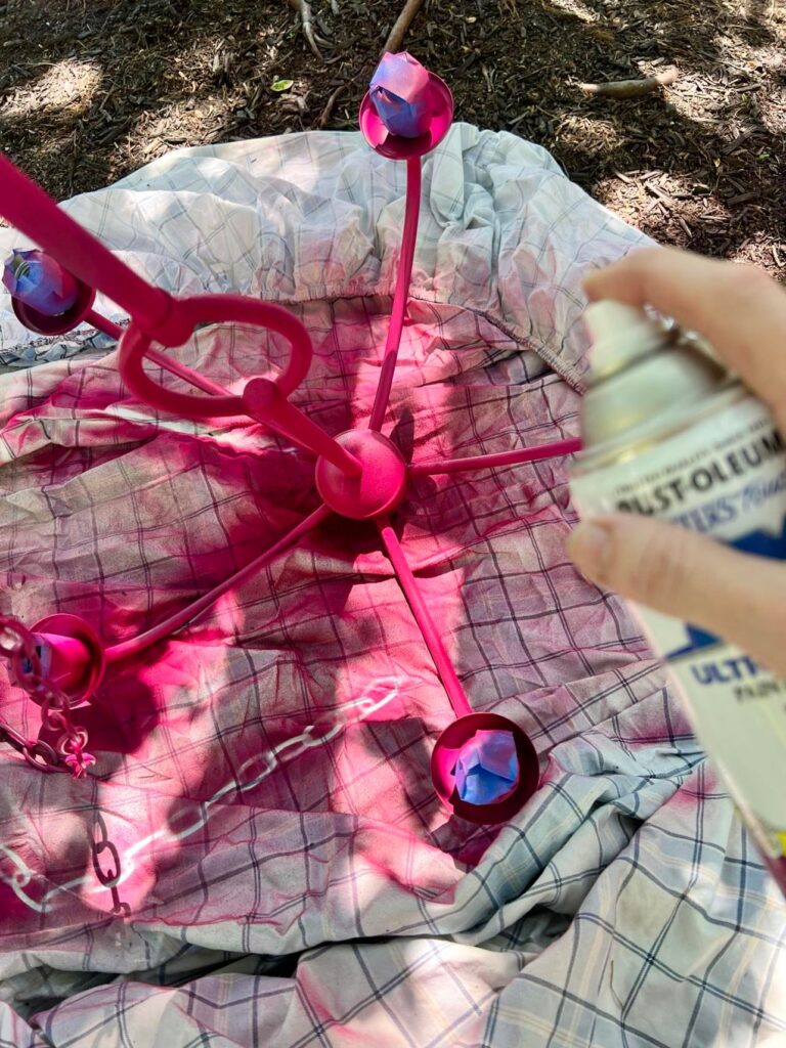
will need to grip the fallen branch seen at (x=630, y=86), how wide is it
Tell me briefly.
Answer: Probably around 2.1 centimetres.
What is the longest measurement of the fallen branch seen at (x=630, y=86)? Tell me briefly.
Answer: It measures roughly 10.7 centimetres.
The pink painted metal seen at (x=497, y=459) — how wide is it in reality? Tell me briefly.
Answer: The pink painted metal seen at (x=497, y=459): about 1.1 centimetres.
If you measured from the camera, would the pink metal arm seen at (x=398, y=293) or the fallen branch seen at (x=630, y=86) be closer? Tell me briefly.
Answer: The nearer one is the pink metal arm.
